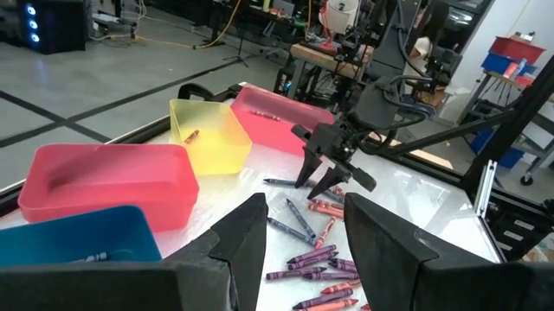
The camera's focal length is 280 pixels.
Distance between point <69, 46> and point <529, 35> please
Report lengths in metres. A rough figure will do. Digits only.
5.1

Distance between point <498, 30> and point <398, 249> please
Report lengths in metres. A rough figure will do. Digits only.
4.6

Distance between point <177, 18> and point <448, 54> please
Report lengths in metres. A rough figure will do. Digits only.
4.3

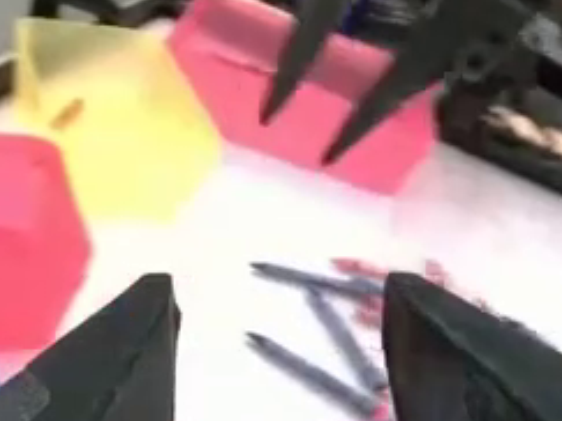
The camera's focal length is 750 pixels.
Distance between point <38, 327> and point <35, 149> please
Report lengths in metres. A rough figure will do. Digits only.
0.1

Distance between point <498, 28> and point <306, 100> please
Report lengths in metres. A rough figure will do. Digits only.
0.4

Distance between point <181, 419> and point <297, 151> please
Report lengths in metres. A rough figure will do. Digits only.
0.3

